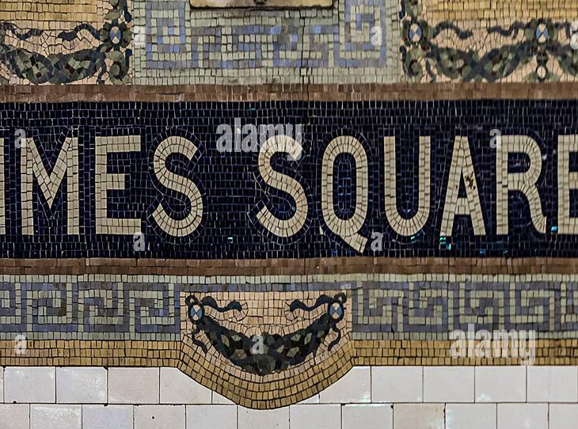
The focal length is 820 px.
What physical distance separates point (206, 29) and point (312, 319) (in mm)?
1257

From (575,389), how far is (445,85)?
1.34 metres

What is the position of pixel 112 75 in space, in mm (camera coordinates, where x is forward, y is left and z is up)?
(3275, 718, 566)

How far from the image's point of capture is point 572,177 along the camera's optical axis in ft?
11.0

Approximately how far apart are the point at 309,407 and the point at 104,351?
0.86m

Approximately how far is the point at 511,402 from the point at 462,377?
8.8 inches

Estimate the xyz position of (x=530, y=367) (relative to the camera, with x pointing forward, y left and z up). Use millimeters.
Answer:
(3382, -977, -620)

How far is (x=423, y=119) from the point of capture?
10.9ft

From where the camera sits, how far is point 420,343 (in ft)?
11.0

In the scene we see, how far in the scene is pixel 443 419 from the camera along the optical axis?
3.38 metres

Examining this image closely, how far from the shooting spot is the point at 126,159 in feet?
10.8

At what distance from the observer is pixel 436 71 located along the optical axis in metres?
3.31

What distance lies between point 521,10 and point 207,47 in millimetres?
1282

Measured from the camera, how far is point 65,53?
3.26 m

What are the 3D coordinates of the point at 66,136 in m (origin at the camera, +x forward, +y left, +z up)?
(3.29, 0.91, 0.32)

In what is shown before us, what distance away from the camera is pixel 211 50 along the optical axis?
10.8ft

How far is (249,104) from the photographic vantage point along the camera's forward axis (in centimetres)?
330

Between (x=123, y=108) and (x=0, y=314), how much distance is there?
982 millimetres
